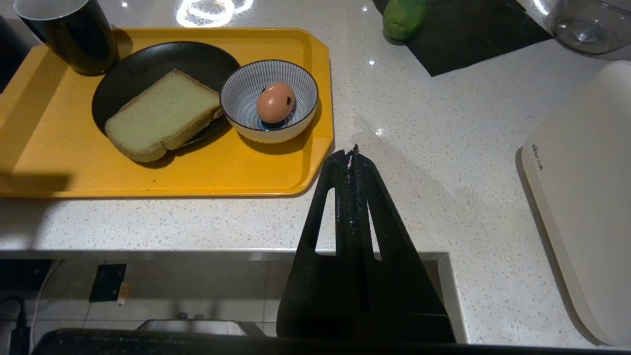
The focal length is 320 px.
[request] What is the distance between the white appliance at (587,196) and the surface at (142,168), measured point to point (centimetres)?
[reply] 47.6 centimeters
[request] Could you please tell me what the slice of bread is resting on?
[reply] The slice of bread is resting on a black plate.
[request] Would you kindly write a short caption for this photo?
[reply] A robot gripper reaches toward a simple breakfast laid out on a yellow tray.
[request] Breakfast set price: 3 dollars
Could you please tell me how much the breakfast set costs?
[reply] 3 dollars
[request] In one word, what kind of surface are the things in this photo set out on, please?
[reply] Countertop
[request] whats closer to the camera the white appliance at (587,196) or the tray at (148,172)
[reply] the white appliance
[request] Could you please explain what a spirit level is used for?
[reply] A spirit level is used to check whether a surface is perfectly horizontal or vertical.
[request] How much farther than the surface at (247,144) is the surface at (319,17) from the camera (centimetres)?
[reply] 13.2 centimeters
